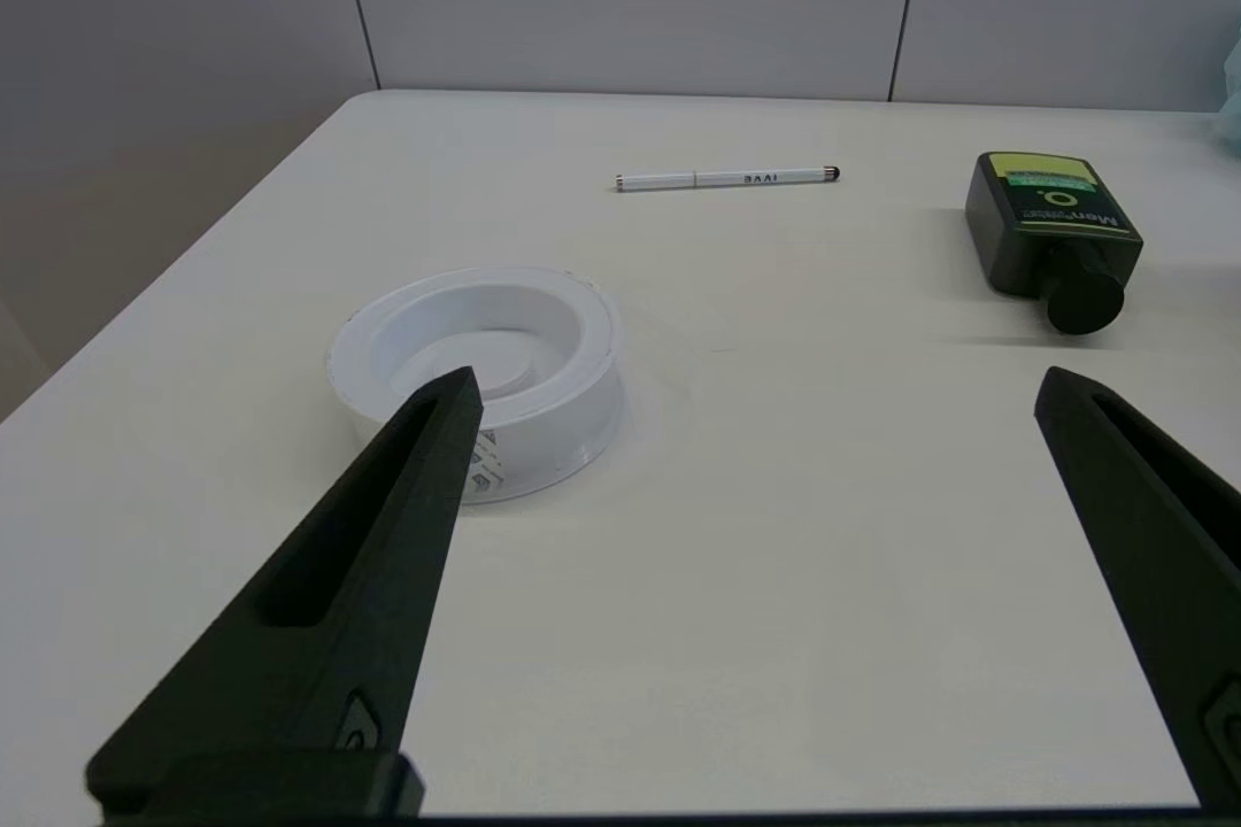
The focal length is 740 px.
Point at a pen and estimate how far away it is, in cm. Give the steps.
Pixel: (694, 179)
Edges: (615, 183), (839, 173)
Apparent size = sqrt((839 - 615)^2 + (183 - 173)^2) = 224 px
Physical size ≈ 14.0 cm
Distance = focal length * physical size / apparent size = 740 * 14.0 / 224 = 46.2 cm
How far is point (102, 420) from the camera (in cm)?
28.2
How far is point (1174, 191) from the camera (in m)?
0.471
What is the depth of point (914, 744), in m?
0.197
